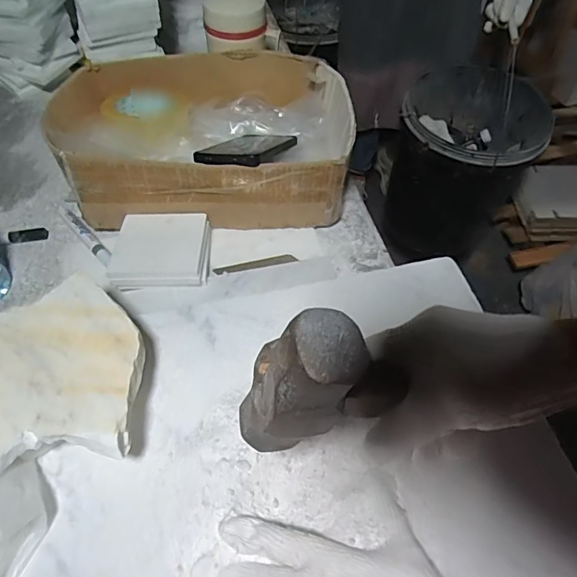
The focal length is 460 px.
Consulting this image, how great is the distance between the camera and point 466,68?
1120mm

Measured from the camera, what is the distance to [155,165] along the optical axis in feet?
1.667

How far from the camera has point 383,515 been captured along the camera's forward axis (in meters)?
0.343

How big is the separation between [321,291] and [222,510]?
235 millimetres

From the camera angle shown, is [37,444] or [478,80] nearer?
[37,444]

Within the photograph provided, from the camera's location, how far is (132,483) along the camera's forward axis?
1.236 ft

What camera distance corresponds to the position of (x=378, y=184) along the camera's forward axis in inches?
69.98

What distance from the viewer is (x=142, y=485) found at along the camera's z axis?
0.376 m

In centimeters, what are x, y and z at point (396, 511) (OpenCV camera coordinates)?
(8.2, 16.9, 35.1)

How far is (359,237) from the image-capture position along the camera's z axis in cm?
60.4

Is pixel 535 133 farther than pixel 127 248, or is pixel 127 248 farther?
pixel 535 133

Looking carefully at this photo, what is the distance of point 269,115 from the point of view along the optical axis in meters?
0.678

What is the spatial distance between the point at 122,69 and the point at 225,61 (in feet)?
0.461

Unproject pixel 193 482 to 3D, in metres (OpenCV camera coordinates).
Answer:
(-0.075, 0.153, 0.366)

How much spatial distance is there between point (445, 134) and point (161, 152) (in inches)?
30.81

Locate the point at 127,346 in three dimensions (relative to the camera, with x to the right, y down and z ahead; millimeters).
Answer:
(-135, 49, 388)

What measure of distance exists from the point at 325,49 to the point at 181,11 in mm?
671

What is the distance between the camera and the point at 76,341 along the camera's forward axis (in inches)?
15.40

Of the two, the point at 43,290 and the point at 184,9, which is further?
the point at 184,9

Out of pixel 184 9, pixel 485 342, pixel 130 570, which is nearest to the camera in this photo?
pixel 485 342

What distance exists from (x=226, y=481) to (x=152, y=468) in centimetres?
6.9

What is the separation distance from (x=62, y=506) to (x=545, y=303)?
4.276 ft

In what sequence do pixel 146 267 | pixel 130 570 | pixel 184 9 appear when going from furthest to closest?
pixel 184 9, pixel 146 267, pixel 130 570
